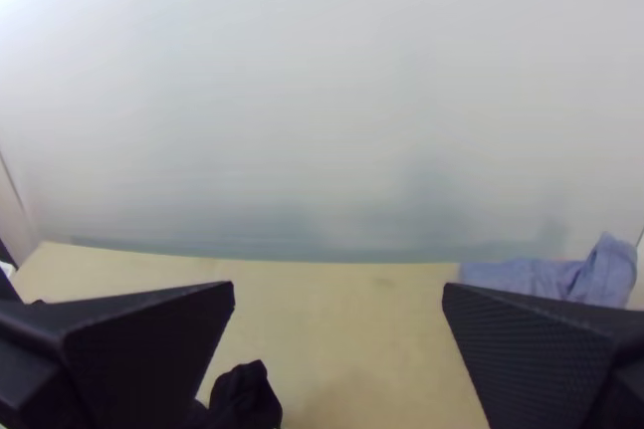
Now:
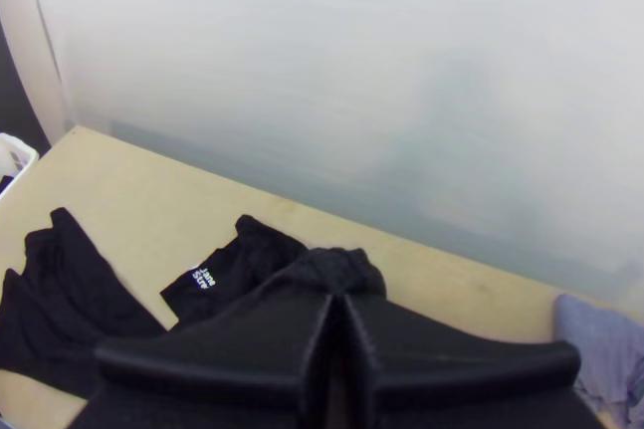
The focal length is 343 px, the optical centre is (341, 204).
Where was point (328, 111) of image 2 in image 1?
[228, 182]
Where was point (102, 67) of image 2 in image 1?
[55, 190]
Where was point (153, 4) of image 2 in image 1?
[85, 127]
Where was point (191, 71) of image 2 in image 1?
[123, 177]
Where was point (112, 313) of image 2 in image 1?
hidden
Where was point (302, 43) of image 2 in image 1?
[193, 133]
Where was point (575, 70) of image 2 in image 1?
[395, 75]
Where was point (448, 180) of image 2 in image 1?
[338, 209]
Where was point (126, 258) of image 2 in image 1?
hidden
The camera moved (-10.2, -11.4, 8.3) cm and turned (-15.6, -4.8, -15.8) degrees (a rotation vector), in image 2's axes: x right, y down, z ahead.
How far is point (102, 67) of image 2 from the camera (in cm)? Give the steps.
Match in image 1: (55, 190)
Lens distortion: too large to triangulate
Depth by eye ≈ 64.7 cm
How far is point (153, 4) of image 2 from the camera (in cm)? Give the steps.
Match in image 1: (85, 127)
Lens distortion: too large to triangulate
Depth by eye ≈ 47.5 cm
